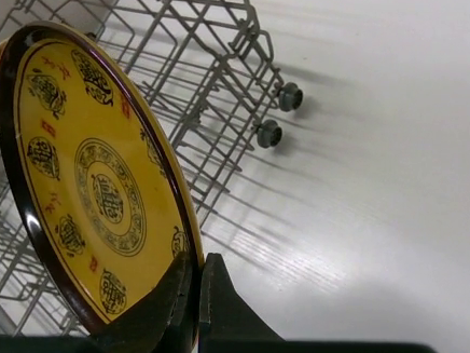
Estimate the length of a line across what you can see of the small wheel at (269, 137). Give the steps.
Real size ≈ 3.2 cm
Edge pixels: (269, 120), (269, 147)
Size in pixels = 147 − 120 = 27 px
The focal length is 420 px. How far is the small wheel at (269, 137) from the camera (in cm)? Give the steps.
Depth = focal length × real size / size in pixels = 420 × 3.2 / 27 = 49.8 cm
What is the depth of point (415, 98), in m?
0.475
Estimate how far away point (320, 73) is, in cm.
54.1
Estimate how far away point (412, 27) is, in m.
0.502
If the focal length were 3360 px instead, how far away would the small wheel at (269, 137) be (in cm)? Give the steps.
Depth = focal length × real size / size in pixels = 3360 × 3.2 / 27 = 398.2 cm
